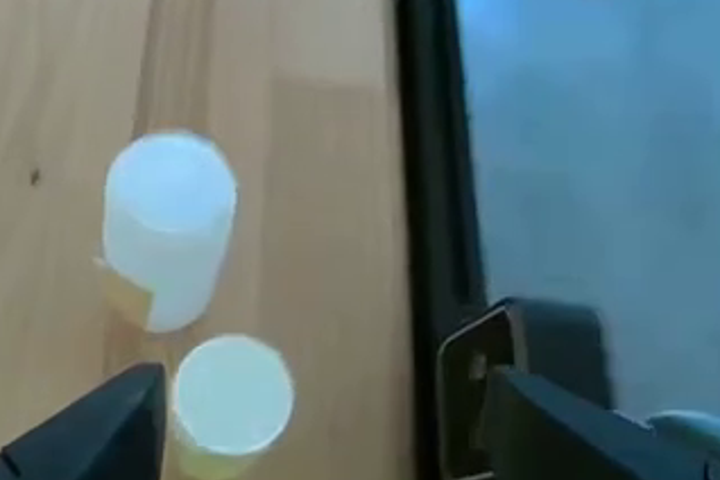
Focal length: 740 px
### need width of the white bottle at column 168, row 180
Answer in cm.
3.2 cm

